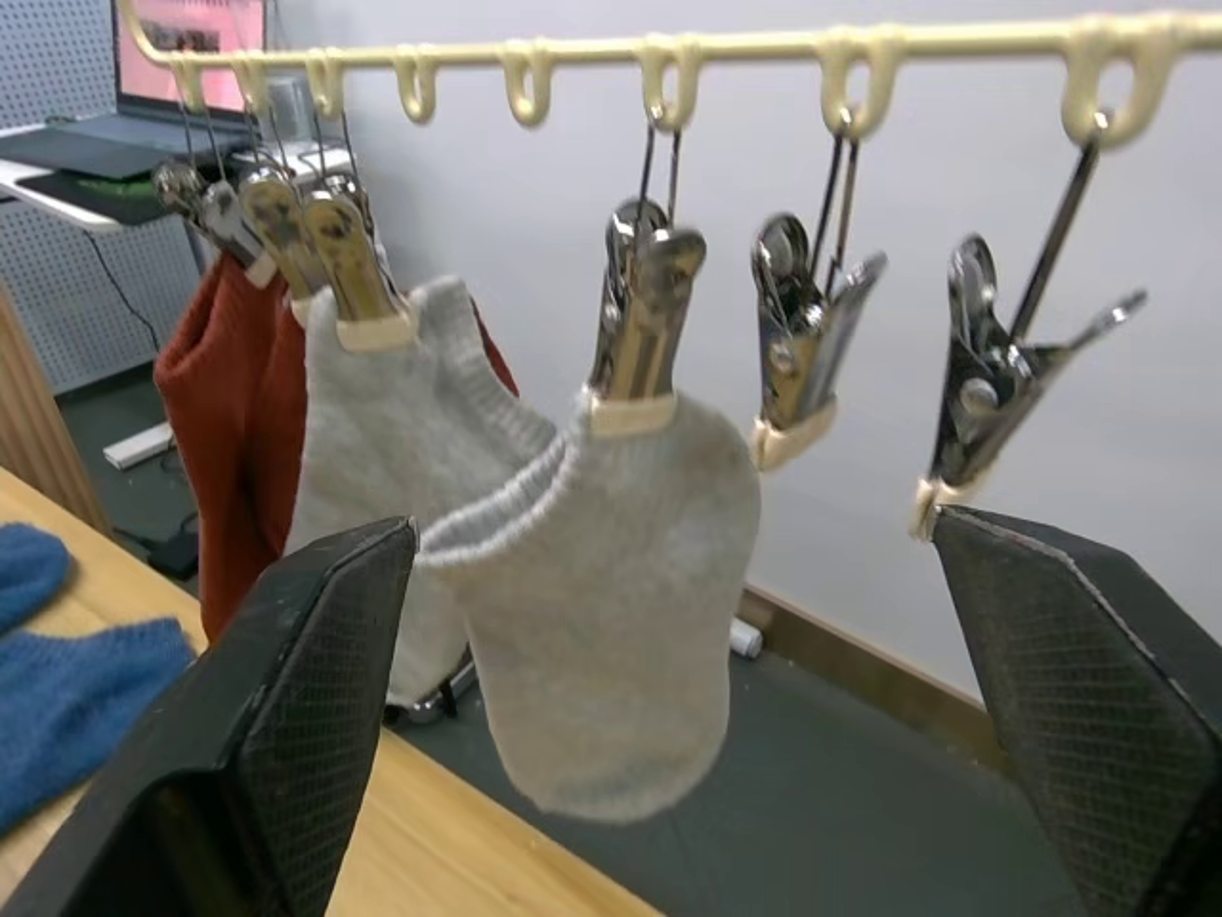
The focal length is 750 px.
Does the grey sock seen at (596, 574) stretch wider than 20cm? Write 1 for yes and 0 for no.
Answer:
0
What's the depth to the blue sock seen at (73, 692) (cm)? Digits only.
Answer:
30.9
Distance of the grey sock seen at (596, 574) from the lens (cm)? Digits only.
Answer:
19.1
